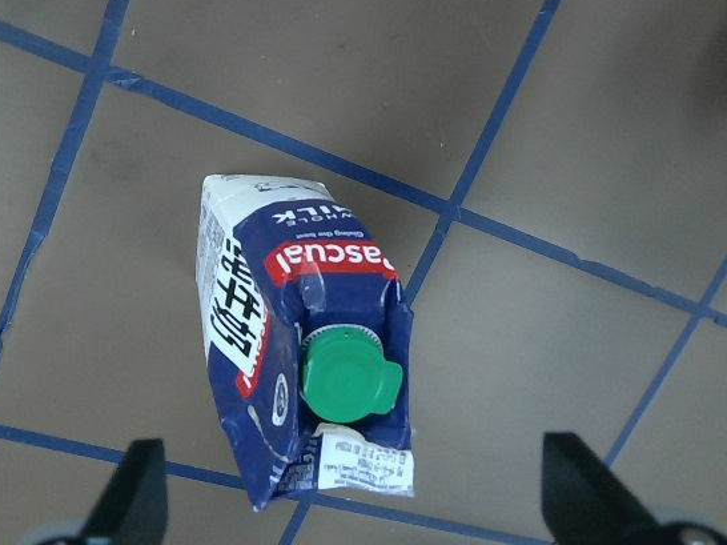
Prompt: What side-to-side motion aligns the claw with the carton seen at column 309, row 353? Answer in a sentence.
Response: Measured sideways from the fingers, the position of the carton seen at column 309, row 353 is 0.4 inches to the left.

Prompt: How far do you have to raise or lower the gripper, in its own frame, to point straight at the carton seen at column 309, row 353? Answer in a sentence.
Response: Relative to where the jaws point in the wrist view, the carton seen at column 309, row 353 is 0.3 inches up.

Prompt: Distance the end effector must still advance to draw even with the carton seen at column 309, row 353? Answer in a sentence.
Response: The gripper's remaining advance to be level with the carton seen at column 309, row 353 is 2.0 inches.

